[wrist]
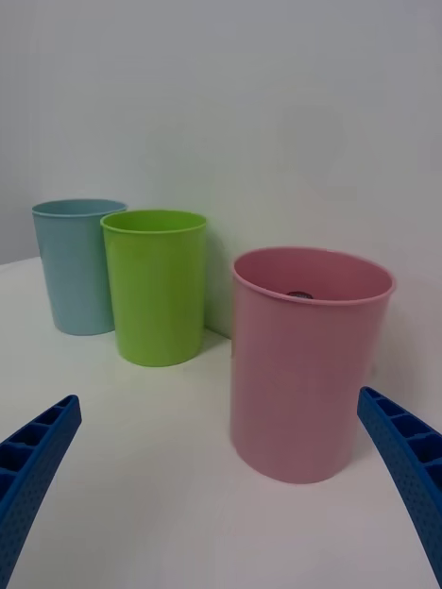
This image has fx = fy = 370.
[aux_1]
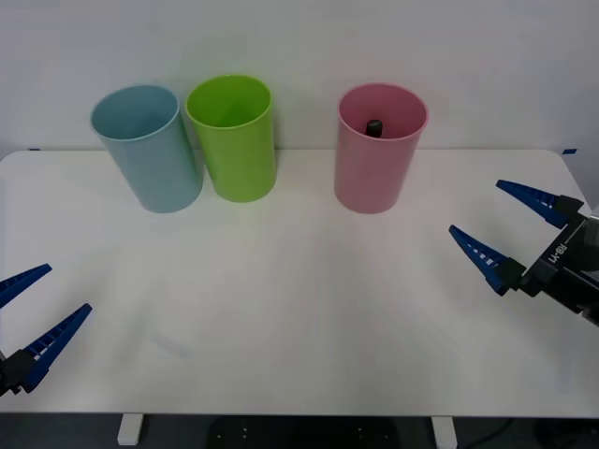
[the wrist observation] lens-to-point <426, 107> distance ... 391mm
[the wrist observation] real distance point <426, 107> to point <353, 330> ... 259mm
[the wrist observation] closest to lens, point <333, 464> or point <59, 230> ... Point <333, 464>
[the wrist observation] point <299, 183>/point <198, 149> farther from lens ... Point <198, 149>
